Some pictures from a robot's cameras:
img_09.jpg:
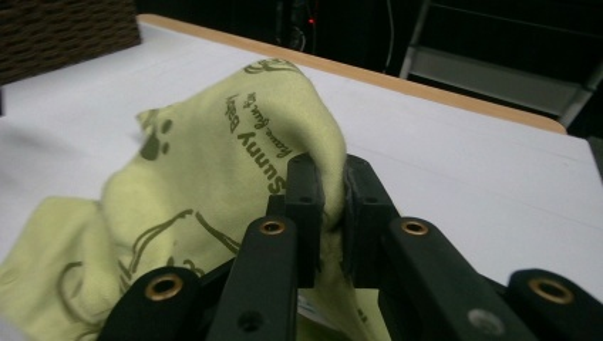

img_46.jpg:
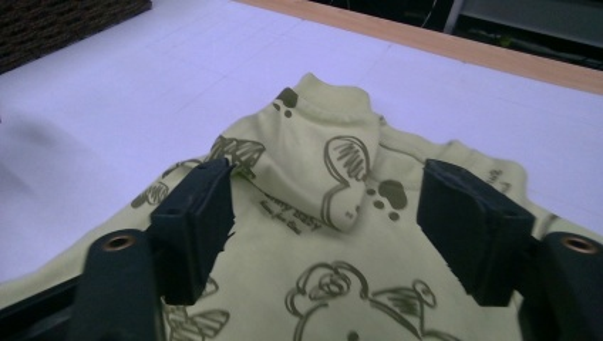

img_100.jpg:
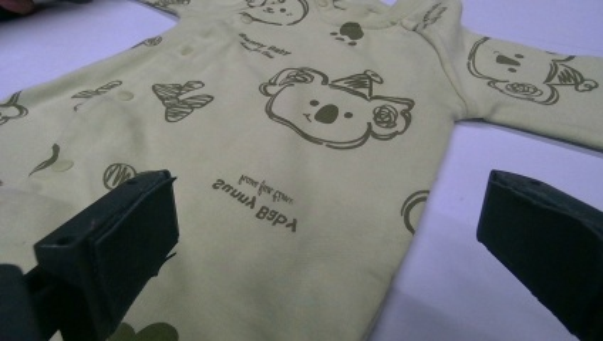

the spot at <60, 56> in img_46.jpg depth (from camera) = 13.4in
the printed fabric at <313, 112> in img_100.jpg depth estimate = 7.1in
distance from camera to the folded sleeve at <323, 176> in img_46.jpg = 7.8in
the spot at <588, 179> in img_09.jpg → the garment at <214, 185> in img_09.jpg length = 13.5in
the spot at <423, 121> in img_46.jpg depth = 10.4in
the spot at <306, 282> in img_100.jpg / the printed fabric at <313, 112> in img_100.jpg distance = 3.9in
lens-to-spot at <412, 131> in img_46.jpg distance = 10.1in
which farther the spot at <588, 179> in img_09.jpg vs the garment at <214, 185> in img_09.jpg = the spot at <588, 179> in img_09.jpg
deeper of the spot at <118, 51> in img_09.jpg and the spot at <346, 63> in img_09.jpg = the spot at <346, 63> in img_09.jpg
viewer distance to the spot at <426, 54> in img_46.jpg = 13.1in
